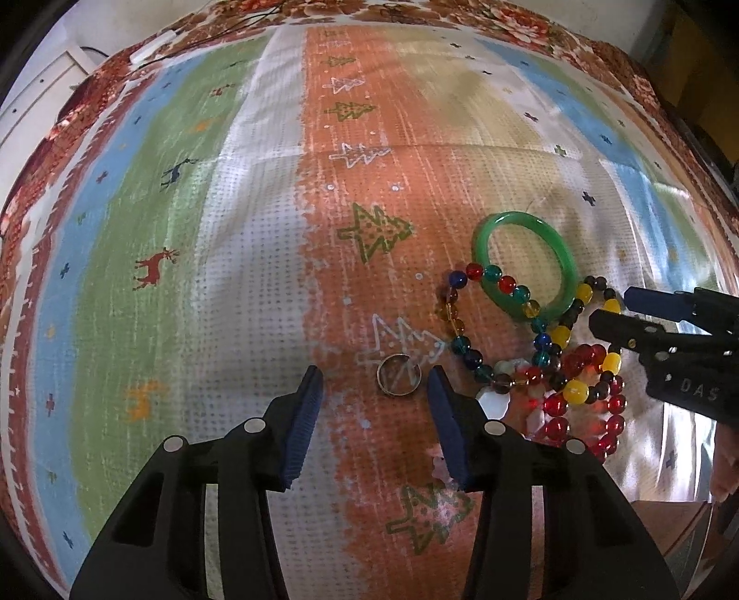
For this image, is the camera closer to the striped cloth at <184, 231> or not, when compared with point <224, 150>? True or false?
true
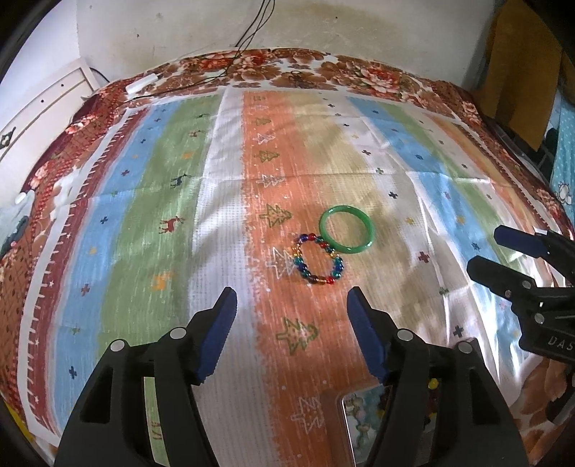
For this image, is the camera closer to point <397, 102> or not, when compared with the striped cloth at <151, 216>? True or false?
false
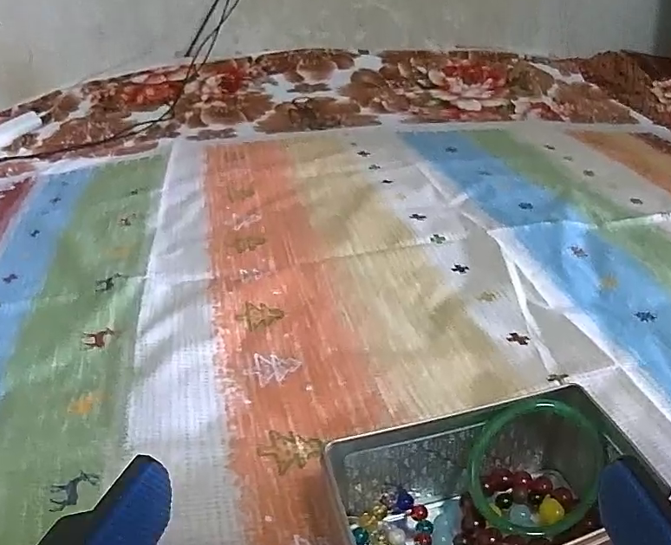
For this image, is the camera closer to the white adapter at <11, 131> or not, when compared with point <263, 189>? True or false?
false
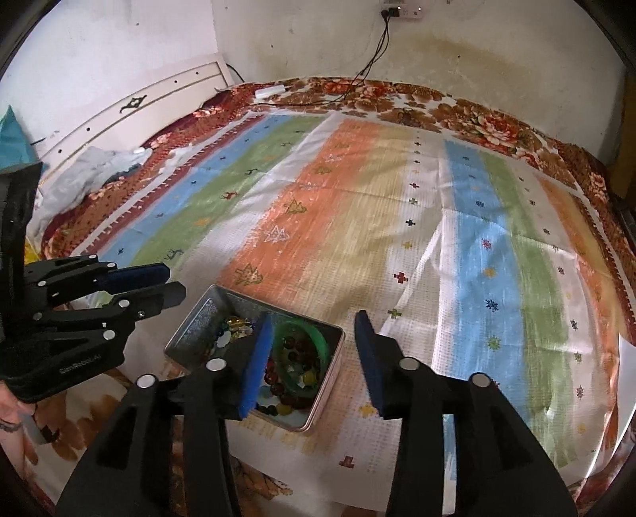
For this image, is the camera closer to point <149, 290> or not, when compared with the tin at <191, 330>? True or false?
true
